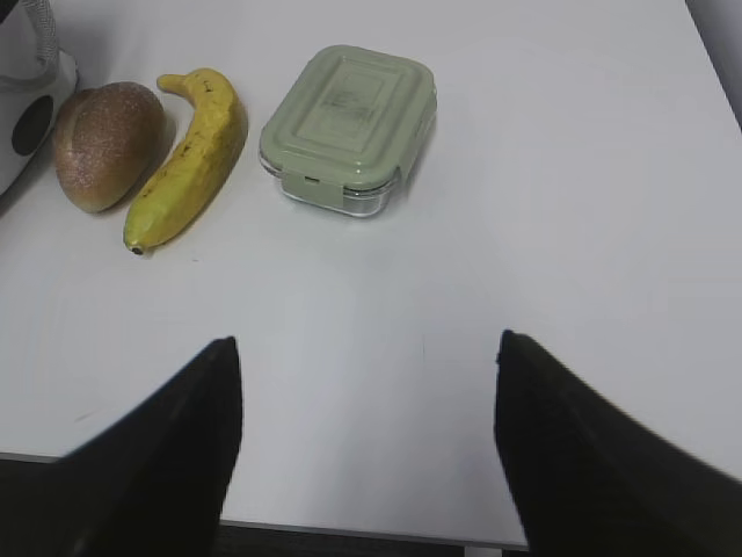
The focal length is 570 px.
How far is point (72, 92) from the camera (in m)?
0.467
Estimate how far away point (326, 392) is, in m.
0.354
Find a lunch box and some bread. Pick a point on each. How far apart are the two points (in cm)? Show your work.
Lunch box: pixel (348, 128), depth ~ 40.5 cm
Bread: pixel (109, 144), depth ~ 40.1 cm
Difference across the image ~ 16.7 cm
Depth difference = 40.5 - 40.1 = 0.4 cm
Distance = sqrt(difference across the image**2 + depth difference**2) = sqrt(16.7**2 + 0.4**2) = 16.7 cm
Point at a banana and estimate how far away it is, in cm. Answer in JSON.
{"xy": [191, 152], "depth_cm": 42.0}
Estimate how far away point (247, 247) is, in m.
0.416
